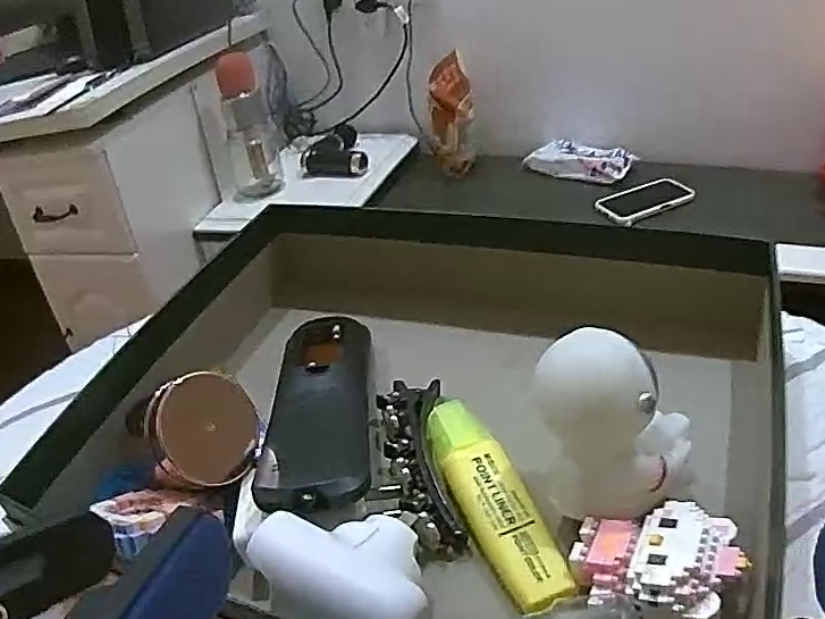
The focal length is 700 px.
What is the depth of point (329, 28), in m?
1.260
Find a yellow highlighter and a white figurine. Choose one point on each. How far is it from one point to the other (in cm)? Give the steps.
Yellow highlighter: pixel (498, 505), depth ≈ 25.3 cm
White figurine: pixel (606, 415), depth ≈ 23.2 cm
Gap across the image ≈ 5.2 cm
Depth gap = 25.3 - 23.2 = 2.1 cm
Straight-line distance = √(gap across the image² + depth gap²) = √(5.2² + 2.1²) = 5.6 cm
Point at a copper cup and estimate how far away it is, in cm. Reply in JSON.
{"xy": [205, 432], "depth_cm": 25.2}
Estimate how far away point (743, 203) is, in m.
1.127
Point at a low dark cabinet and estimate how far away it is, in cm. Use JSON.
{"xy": [759, 210], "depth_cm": 110.8}
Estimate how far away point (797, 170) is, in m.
1.233
